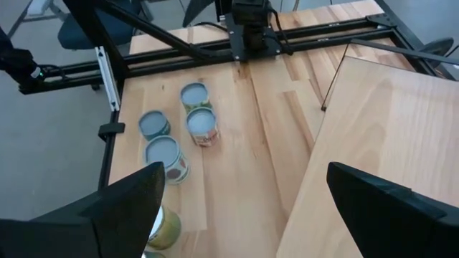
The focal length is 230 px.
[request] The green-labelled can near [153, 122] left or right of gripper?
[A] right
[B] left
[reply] B
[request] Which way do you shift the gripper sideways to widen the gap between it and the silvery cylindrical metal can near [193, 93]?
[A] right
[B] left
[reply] A
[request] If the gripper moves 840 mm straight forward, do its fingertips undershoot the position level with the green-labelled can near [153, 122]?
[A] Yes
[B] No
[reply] B
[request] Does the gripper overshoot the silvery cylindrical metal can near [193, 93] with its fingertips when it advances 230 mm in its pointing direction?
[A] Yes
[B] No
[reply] B
